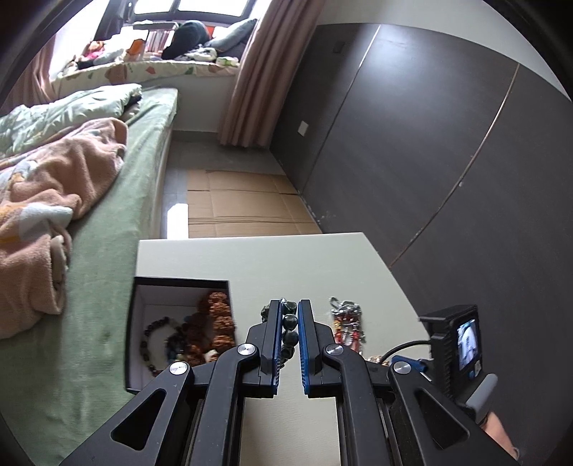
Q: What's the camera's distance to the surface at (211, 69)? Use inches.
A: 42.6 in.
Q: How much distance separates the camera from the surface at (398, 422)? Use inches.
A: 1.8 in.
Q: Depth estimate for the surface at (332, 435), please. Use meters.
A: 0.183 m.
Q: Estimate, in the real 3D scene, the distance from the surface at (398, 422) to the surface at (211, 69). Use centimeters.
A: 175.5 cm.
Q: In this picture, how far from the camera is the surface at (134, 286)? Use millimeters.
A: 180 mm.
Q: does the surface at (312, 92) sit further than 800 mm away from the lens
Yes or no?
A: Yes.
